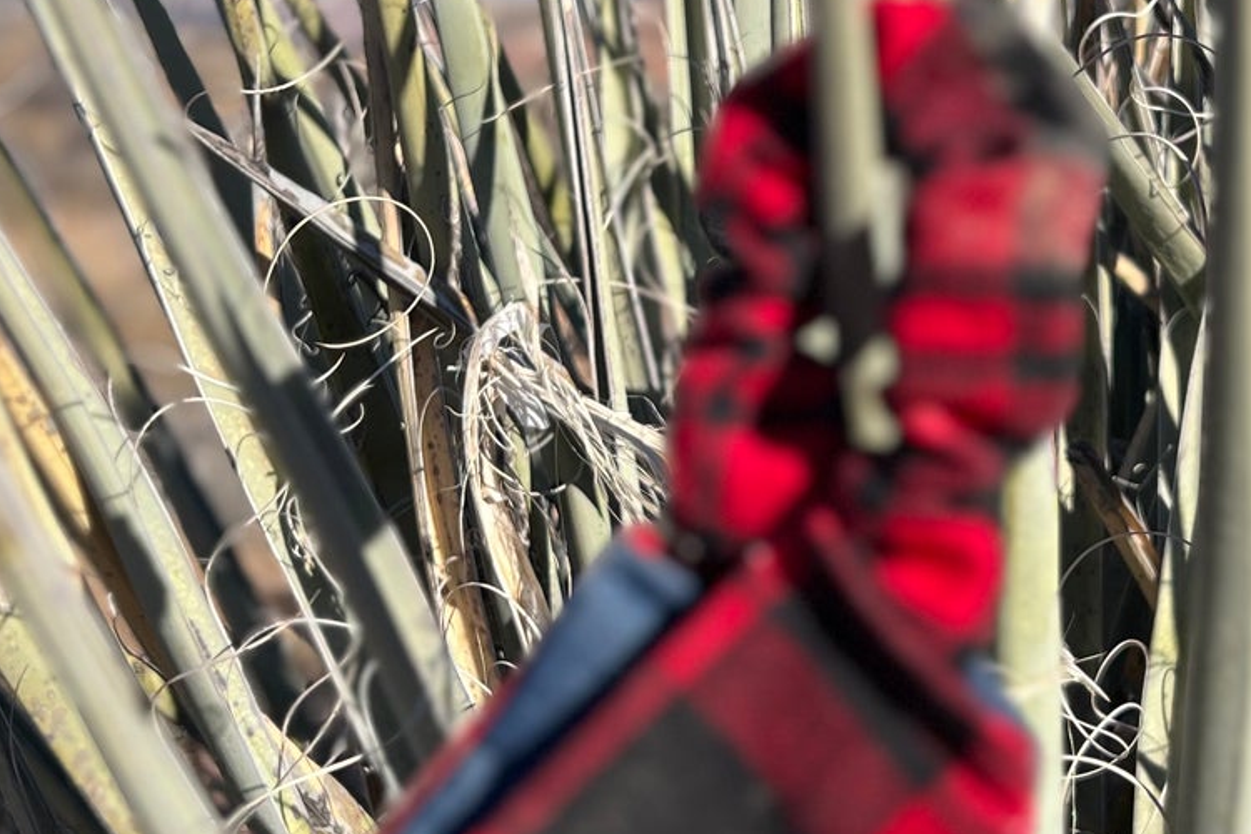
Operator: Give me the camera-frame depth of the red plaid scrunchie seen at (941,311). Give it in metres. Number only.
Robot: 0.400
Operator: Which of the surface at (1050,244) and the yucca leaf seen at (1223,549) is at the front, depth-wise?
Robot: surface at (1050,244)
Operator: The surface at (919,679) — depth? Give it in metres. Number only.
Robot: 0.400
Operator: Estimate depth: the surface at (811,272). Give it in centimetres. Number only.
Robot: 41.9
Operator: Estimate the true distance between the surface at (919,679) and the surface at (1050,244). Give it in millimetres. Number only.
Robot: 78
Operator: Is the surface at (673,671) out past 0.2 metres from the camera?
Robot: yes
